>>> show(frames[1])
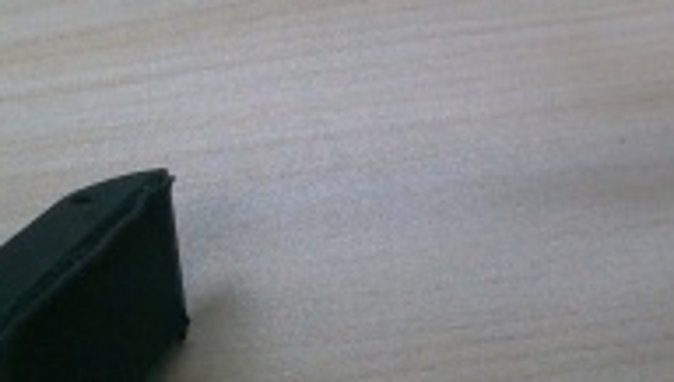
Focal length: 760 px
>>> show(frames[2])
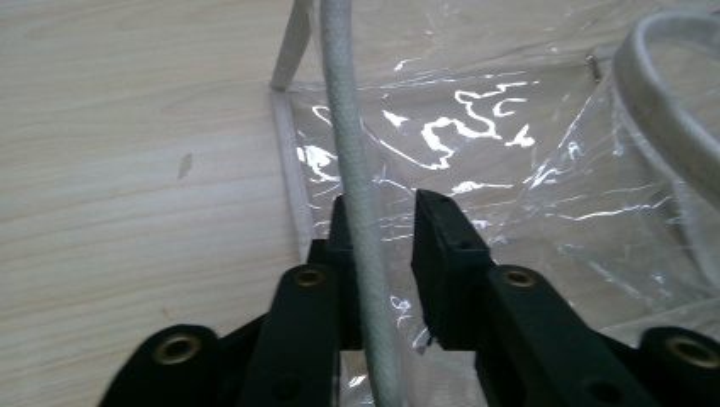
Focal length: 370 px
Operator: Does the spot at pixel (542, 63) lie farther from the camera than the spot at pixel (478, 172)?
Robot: Yes
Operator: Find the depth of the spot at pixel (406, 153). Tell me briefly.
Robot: Roughly 23.5 cm from the viewpoint.
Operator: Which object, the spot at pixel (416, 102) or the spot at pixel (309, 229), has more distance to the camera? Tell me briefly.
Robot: Looks like the spot at pixel (416, 102).
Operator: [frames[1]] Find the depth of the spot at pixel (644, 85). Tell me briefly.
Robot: Its depth is about 11.4 cm.
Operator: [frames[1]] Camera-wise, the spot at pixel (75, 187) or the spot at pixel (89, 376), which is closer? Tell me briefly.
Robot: The spot at pixel (89, 376), it seems.
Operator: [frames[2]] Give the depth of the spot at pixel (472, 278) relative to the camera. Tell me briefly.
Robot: 7.8 cm.
